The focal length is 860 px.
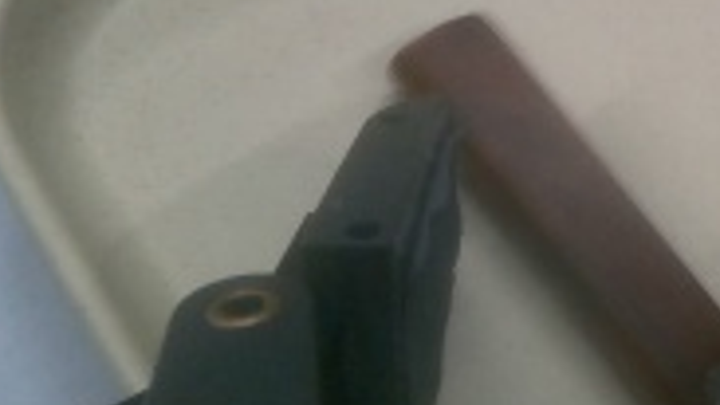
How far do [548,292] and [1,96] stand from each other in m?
0.072

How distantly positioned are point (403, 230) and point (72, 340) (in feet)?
0.174

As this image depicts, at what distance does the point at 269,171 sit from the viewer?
11.9 centimetres

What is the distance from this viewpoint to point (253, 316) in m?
0.072

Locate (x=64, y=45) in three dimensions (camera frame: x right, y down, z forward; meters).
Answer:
(-0.039, -0.022, 0.123)

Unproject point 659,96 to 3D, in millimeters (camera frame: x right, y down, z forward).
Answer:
(48, -17, 131)

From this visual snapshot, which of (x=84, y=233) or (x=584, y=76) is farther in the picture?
(x=584, y=76)

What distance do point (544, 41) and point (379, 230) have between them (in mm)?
72

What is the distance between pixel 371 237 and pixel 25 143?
5.5 centimetres

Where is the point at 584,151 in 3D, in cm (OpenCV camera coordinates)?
(3.1, -0.7, 11.4)

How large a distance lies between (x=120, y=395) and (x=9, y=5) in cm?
5.0

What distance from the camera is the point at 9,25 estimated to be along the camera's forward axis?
0.377 feet

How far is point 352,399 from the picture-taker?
0.075 metres

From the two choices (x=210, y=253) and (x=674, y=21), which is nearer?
(x=210, y=253)

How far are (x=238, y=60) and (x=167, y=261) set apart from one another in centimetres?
3.2

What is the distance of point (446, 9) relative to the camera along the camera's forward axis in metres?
0.135

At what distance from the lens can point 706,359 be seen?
102 millimetres

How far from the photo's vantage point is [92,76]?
123 millimetres

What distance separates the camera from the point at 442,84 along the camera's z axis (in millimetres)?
117

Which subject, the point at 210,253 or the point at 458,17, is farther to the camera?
the point at 458,17

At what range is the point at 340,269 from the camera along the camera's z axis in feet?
0.240
